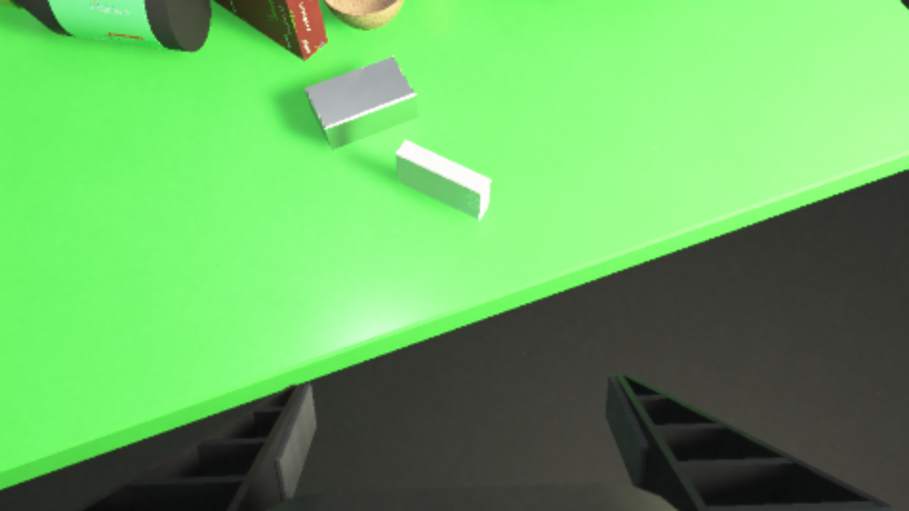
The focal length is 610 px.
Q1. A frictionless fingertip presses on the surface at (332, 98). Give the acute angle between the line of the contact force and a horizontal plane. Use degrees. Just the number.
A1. 90

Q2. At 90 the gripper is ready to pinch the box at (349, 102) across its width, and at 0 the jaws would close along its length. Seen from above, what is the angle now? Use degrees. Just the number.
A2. 25

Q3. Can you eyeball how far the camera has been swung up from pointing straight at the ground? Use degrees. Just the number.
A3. 27

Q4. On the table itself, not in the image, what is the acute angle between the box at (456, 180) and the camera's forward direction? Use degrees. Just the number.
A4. 61

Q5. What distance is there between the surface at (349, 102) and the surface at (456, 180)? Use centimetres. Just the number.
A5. 9.4

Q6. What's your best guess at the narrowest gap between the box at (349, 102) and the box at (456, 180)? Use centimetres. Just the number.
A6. 3.5

